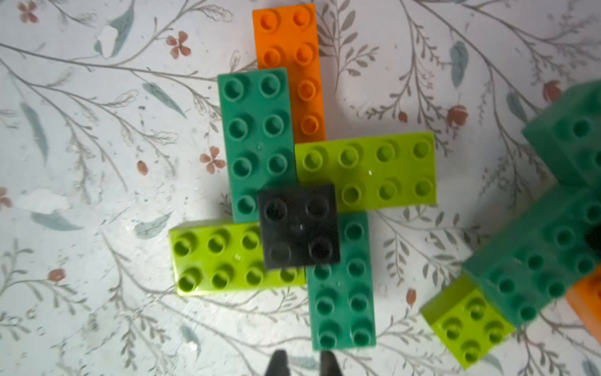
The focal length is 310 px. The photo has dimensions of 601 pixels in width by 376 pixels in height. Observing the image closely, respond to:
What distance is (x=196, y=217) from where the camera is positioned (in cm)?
18.7

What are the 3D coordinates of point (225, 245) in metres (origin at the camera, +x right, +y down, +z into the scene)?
(-0.035, 0.025, 0.146)

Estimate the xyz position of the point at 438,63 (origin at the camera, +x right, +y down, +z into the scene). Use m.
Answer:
(0.078, -0.065, 0.174)

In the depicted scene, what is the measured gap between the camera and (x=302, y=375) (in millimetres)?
194

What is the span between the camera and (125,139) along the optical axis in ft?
0.605

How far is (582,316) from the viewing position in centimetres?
16.0

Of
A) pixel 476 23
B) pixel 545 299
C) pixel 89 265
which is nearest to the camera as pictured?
pixel 545 299

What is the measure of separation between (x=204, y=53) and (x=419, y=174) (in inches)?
5.24

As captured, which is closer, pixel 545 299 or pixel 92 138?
pixel 545 299

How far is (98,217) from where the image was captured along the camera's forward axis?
0.622 ft

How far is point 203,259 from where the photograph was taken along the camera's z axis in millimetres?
149

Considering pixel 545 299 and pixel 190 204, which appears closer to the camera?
pixel 545 299

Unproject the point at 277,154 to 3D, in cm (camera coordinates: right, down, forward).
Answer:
(-1.0, -1.4, 14.0)

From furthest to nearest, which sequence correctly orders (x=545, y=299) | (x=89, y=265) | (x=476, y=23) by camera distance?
1. (x=89, y=265)
2. (x=476, y=23)
3. (x=545, y=299)

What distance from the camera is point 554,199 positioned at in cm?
14.9

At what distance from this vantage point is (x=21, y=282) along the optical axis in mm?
195

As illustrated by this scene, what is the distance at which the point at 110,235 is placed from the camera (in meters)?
0.190

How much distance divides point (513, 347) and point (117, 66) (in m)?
0.286

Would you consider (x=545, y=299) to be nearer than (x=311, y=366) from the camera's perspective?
Yes

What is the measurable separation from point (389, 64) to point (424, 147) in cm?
5.9

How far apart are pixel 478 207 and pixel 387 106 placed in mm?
78
